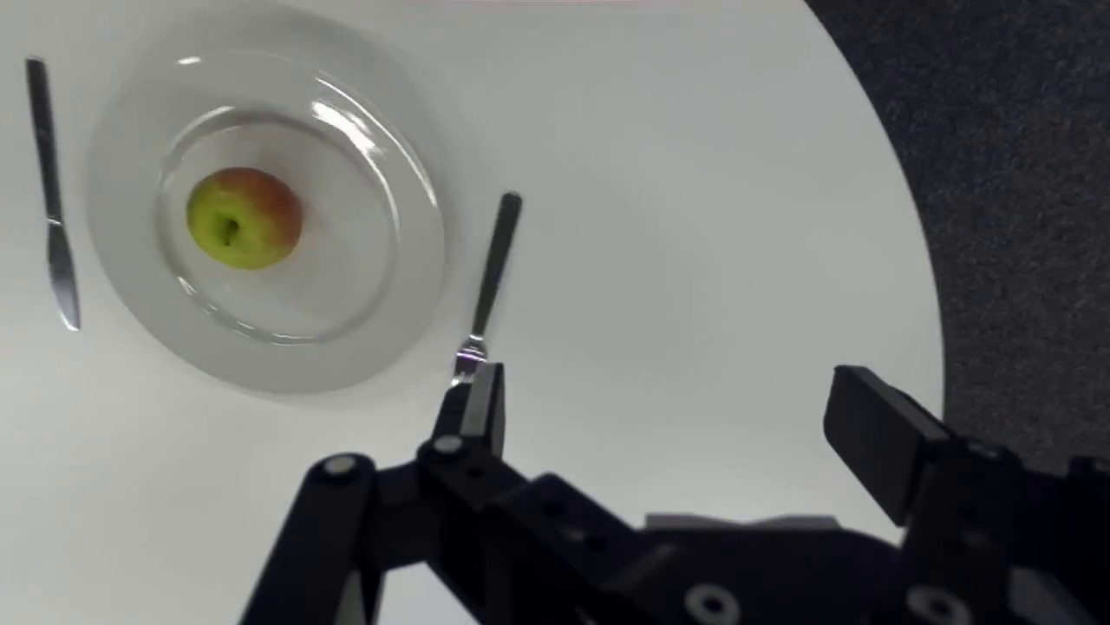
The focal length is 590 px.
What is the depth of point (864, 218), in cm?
45.6
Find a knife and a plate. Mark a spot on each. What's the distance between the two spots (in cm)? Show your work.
Knife: pixel (52, 191), depth ≈ 43.7 cm
Plate: pixel (421, 259), depth ≈ 44.5 cm
Gap in the image plane ≈ 27.4 cm
Depth gap = 44.5 - 43.7 = 0.8 cm
Straight-line distance = √(gap in the image plane² + depth gap²) = √(27.4² + 0.8²) = 27.4 cm
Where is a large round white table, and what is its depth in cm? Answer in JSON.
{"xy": [676, 218], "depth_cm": 45.5}
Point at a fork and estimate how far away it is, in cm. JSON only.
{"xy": [495, 269], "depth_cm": 46.5}
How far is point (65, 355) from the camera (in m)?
0.488
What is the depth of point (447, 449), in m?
0.112
